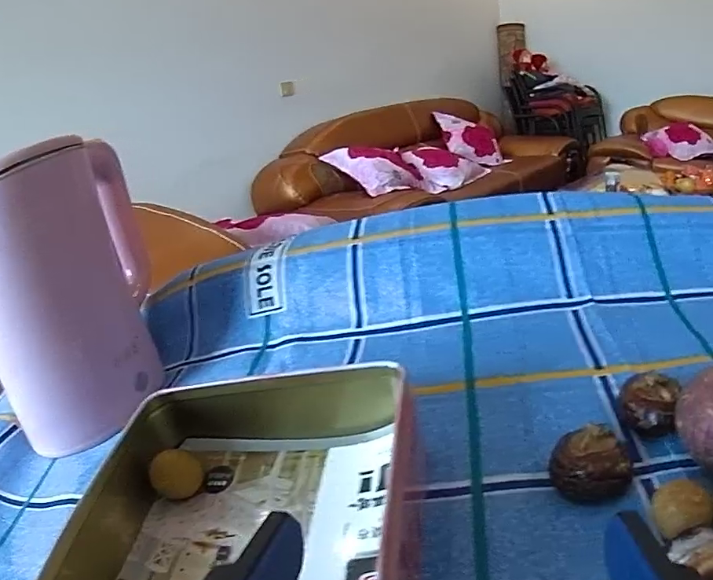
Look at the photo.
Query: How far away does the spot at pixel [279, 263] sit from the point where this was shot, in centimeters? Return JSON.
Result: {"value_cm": 39}
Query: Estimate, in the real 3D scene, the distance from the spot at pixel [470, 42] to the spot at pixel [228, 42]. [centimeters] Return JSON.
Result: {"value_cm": 221}
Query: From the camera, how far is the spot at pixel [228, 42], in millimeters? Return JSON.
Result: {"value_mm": 2256}
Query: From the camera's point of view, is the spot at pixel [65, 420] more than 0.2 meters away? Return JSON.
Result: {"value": true}
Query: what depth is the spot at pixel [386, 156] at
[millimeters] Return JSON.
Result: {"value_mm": 2306}
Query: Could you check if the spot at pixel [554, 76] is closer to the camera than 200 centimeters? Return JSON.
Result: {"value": false}
